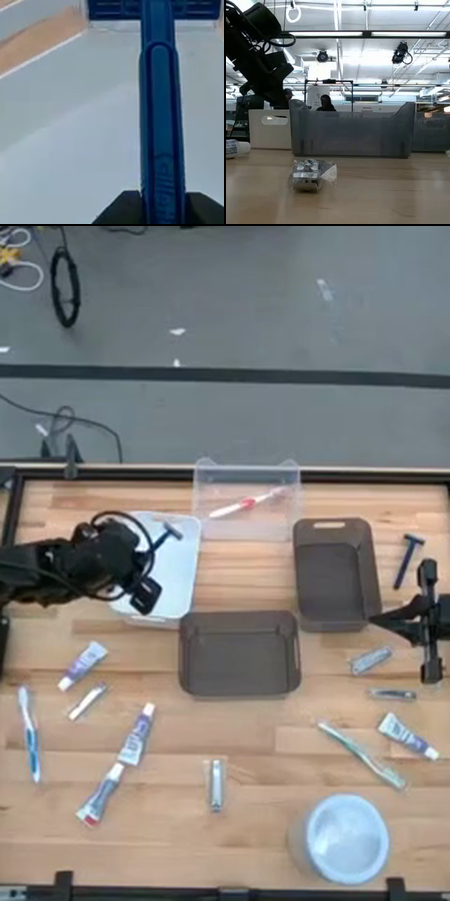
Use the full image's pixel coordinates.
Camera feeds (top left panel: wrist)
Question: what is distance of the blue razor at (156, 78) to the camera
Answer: Estimated at 11.5 centimetres.

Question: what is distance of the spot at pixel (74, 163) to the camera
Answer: Estimated at 21.7 centimetres.

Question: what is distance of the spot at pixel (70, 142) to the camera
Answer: Estimated at 22.2 centimetres.

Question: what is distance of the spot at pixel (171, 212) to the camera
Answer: Estimated at 9.8 centimetres.

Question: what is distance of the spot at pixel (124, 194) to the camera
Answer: Estimated at 10.4 centimetres.

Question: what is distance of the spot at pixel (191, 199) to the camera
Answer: Estimated at 9.8 centimetres.

